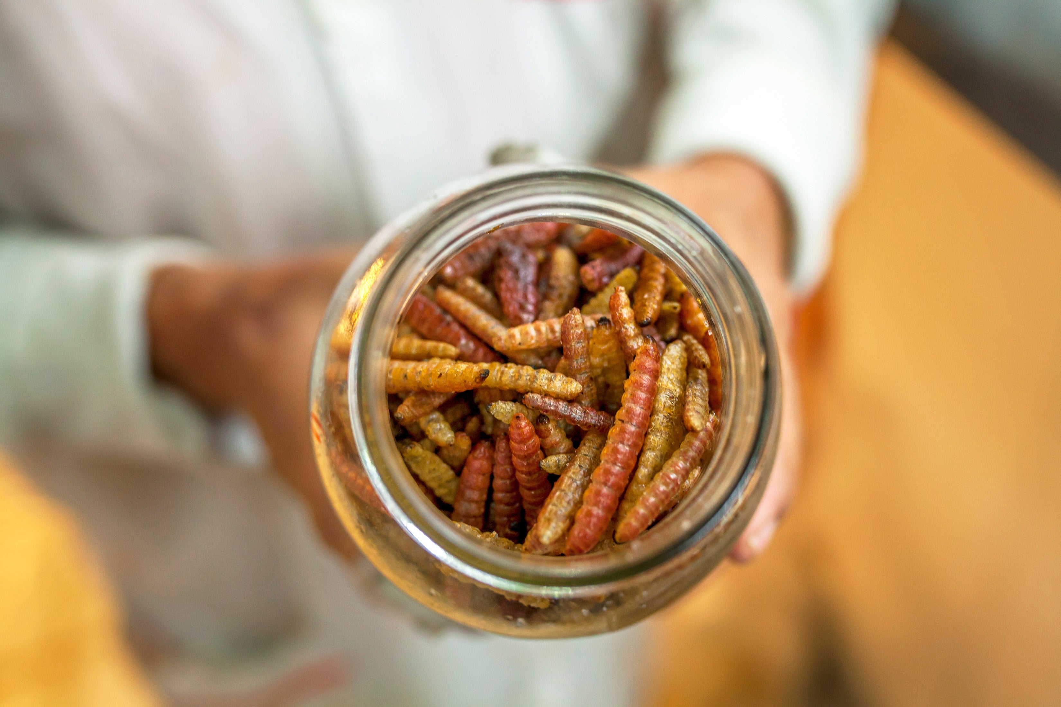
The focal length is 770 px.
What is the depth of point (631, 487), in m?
0.165
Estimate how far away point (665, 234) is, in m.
0.175
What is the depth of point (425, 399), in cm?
17.4
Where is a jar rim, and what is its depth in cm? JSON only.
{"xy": [516, 209], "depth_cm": 17.6}
